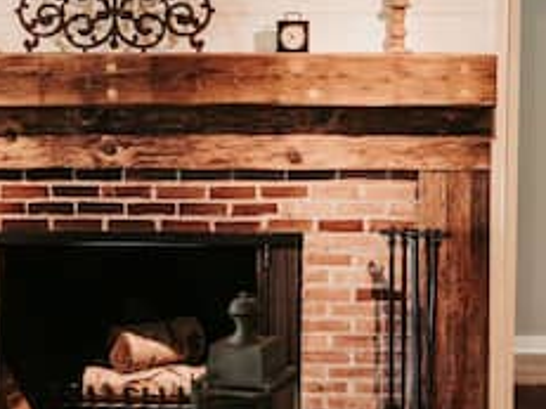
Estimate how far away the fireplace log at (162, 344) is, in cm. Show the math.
Endpoints: (108, 351), (204, 336)
Real span ~ 38.0 cm
Span in pixels = sqrt((204 - 108)**2 + (351 - 336)**2) = 97 px
Focal length ~ 1230 px
Distance = focal length * real span / span in pixels = 1230 * 38.0 / 97 = 481.9 cm
